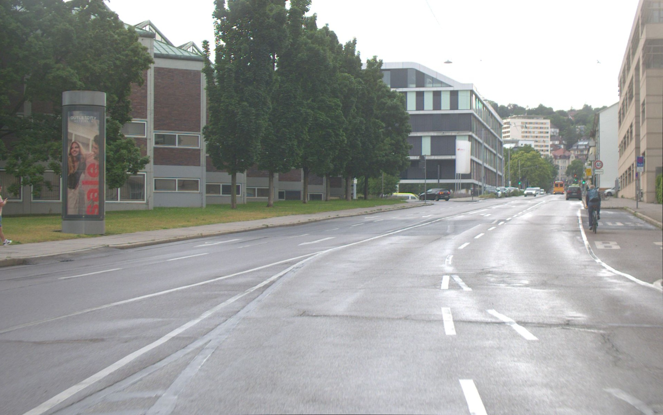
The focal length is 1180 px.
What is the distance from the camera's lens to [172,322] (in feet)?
45.6

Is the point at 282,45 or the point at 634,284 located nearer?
the point at 634,284

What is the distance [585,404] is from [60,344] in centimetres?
580

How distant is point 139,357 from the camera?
1094cm

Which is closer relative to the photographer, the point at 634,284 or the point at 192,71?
the point at 634,284

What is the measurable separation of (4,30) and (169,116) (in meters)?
25.3

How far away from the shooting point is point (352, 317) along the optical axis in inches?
555

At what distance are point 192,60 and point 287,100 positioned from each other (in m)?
7.43

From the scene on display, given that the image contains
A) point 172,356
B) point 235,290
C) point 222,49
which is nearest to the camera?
point 172,356

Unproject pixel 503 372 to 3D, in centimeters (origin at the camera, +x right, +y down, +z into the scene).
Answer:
(146, 141, 996)

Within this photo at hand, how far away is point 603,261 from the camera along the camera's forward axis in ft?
80.3

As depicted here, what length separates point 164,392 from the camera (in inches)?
353

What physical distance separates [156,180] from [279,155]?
47.0ft

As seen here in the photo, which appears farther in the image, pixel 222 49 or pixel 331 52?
pixel 331 52

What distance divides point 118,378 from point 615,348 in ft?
15.6

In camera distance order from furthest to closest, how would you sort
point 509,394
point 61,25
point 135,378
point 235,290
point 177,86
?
1. point 177,86
2. point 61,25
3. point 235,290
4. point 135,378
5. point 509,394

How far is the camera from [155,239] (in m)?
36.4

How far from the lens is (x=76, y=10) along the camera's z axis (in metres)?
55.7

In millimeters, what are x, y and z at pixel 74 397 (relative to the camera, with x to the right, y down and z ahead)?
(-1897, 1432, 8809)

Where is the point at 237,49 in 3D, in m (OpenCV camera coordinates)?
(-5.56, -9.26, 71.78)

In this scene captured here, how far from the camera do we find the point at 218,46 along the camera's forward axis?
70258 millimetres

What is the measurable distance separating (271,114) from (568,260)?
46.9 m

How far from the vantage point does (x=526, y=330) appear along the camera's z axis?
42.2ft
